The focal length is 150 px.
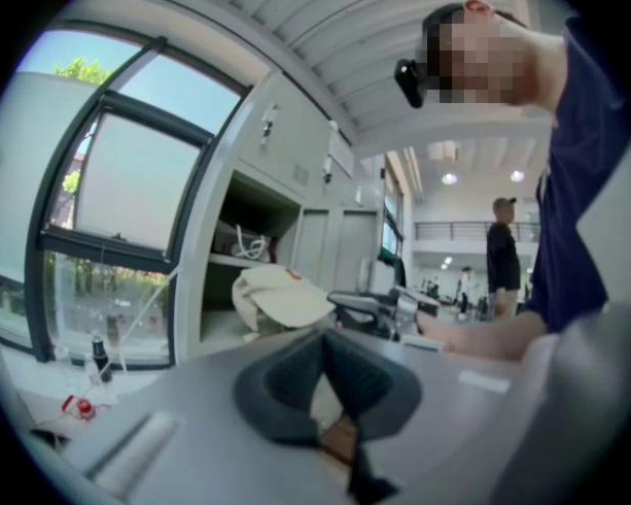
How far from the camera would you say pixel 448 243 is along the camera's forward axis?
4567 millimetres

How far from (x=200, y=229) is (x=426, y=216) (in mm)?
6551

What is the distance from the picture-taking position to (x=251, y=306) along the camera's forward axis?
0.884 feet

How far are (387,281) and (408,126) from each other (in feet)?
5.153

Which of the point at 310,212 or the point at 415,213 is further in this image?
the point at 415,213

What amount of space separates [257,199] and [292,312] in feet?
1.308

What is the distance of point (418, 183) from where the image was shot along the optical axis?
4599mm

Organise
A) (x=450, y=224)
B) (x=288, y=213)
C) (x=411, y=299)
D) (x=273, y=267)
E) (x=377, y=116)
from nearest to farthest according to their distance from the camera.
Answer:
(x=411, y=299), (x=273, y=267), (x=288, y=213), (x=377, y=116), (x=450, y=224)

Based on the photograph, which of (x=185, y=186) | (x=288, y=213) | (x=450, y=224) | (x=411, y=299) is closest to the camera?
(x=411, y=299)

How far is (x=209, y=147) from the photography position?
2.494ft

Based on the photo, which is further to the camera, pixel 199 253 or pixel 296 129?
pixel 296 129

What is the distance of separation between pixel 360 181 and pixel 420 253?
5.875 m

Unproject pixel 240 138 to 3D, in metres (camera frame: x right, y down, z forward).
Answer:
(-0.194, -0.291, 0.324)

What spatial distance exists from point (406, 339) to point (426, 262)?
6.496 metres

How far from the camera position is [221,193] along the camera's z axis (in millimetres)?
310

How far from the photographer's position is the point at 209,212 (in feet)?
0.964

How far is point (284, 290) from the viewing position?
0.870 ft

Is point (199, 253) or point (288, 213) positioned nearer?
point (199, 253)

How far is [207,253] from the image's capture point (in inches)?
11.61

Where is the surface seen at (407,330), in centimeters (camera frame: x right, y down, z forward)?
(11.0, 9.4, 15.9)

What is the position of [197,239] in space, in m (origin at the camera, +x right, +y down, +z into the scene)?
(-0.248, -0.027, 0.281)

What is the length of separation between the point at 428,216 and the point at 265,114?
20.840 ft

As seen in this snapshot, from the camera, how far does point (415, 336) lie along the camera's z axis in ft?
0.477
